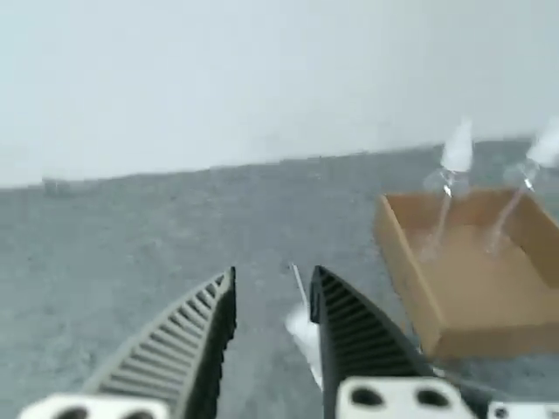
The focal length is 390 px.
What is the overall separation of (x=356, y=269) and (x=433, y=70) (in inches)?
10.63

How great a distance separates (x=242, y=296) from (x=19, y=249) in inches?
8.60

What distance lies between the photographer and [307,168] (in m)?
0.439

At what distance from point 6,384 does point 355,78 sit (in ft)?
1.422

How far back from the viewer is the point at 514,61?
476mm

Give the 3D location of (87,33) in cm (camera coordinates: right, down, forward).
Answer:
(-18.2, -17.2, 37.7)

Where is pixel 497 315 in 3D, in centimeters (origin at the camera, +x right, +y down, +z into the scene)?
(18.1, 8.4, 32.7)

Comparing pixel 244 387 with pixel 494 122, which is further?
pixel 494 122

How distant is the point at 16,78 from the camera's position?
394 mm

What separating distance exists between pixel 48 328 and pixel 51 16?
0.279m

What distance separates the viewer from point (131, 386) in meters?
0.079

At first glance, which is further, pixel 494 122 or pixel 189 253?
pixel 494 122

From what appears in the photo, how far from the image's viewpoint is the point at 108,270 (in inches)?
13.88

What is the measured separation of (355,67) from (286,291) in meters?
0.266

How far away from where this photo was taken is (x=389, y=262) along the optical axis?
0.351m

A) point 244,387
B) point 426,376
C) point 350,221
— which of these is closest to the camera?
point 426,376

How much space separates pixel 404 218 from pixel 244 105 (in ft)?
0.705

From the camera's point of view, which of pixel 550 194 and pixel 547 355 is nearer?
pixel 547 355

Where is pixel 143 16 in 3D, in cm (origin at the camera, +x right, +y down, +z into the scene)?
(-12.8, -18.6, 37.3)

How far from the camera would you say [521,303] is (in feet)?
1.099

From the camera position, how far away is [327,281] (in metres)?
0.119

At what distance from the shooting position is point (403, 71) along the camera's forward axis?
1.499 ft

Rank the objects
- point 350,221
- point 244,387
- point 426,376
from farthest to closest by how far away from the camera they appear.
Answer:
point 350,221
point 244,387
point 426,376
